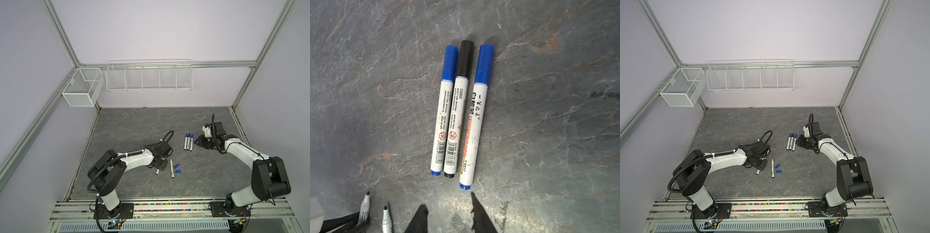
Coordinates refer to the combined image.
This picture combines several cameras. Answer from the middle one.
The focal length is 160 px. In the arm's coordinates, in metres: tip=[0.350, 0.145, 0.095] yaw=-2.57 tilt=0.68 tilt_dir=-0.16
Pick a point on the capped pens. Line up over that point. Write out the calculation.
Capped pens: pixel (458, 124)
Going straight down, the gripper lands at: (489, 172)
Gap right in the picture ≈ -0.030 m
Gap up in the picture ≈ 0.046 m
Picture right, in the arm's axes = (cos(yaw), sin(yaw)) = (cos(-2.57), sin(-2.57)) = (-0.841, -0.541)
Picture up, in the arm's axes = (-sin(yaw), cos(yaw)) = (0.541, -0.841)
Move = gap right × picture right + gap up × picture up = -0.030 × (-0.841, -0.541) + 0.046 × (0.541, -0.841) = (0.050, -0.022) m
Goal = tip + move = (0.350, 0.145) + (0.050, -0.022) = (0.400, 0.123) m
Distance to move = √(0.050² + (-0.022)²) = 0.055 m
Lined up already (within 0.02 m)? 0.055 ≥ 0.02, so no
